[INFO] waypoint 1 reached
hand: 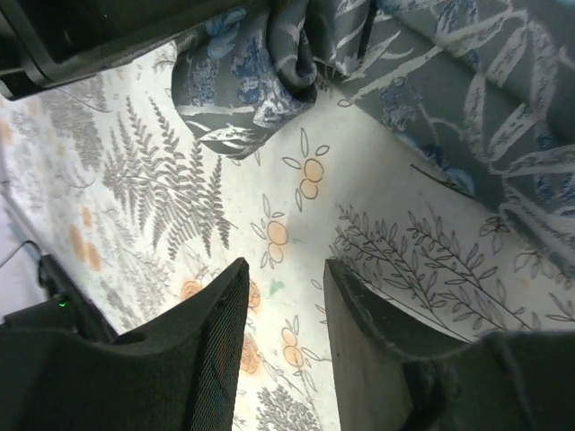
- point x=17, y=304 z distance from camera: 0.689 metres.
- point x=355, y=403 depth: 0.082 metres.
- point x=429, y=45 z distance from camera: 0.105 metres.
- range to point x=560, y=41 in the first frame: 0.079 metres.
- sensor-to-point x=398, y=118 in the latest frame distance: 0.115 metres.
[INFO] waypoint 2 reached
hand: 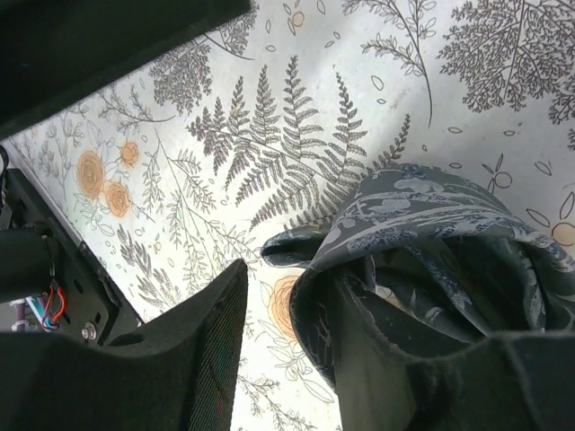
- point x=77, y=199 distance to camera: 0.335 metres.
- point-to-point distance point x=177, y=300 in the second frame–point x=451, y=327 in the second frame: 0.189 metres.
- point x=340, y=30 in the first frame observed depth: 0.113 metres.
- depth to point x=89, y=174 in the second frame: 0.323 metres.
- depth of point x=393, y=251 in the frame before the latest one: 0.134 metres.
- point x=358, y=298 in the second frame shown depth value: 0.101 metres.
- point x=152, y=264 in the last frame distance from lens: 0.290 metres.
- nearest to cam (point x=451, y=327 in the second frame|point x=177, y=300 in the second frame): Point x=451, y=327 in the second frame.
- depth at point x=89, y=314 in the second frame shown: 0.325 metres.
